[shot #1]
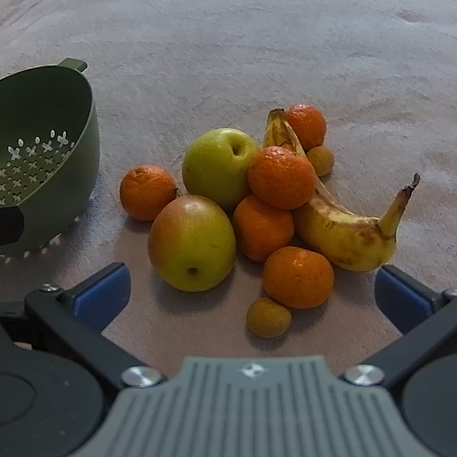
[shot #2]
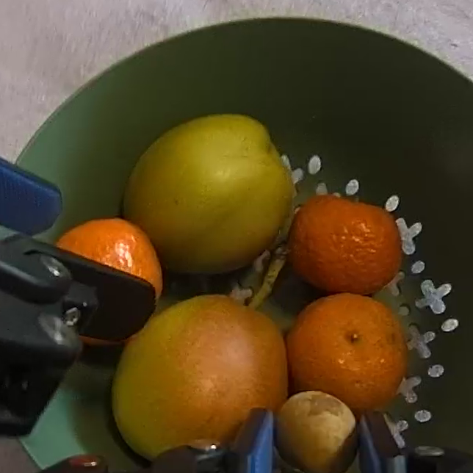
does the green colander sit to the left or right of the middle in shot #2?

right

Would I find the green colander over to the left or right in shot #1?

left

